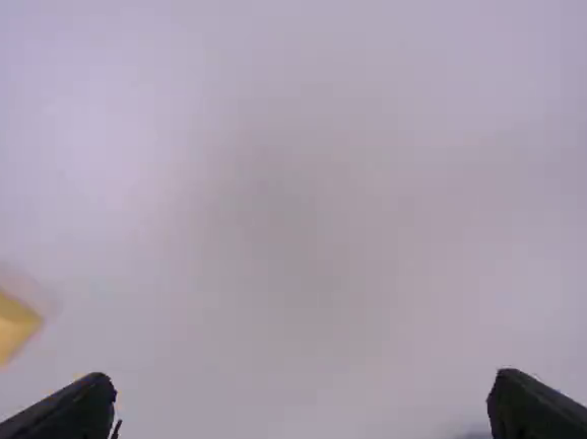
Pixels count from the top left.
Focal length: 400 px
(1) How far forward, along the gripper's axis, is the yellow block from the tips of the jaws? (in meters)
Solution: 0.096 m
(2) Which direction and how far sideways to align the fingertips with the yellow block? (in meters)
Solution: 0.154 m left
